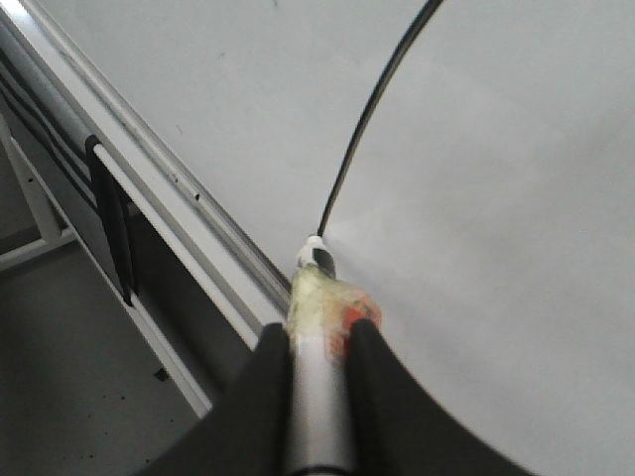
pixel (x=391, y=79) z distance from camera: 5.6in
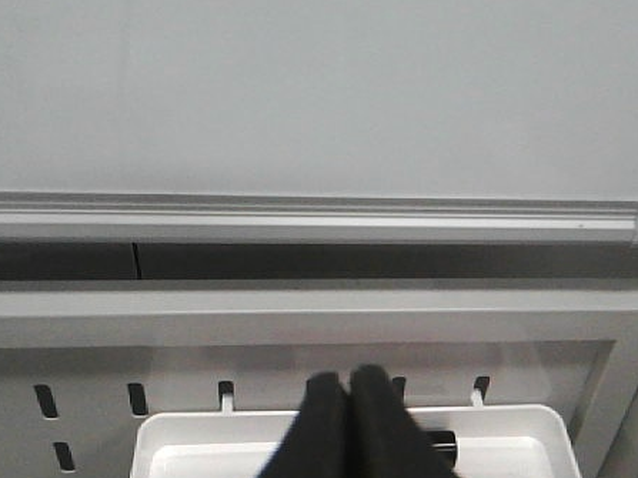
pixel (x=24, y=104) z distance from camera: 9.0in
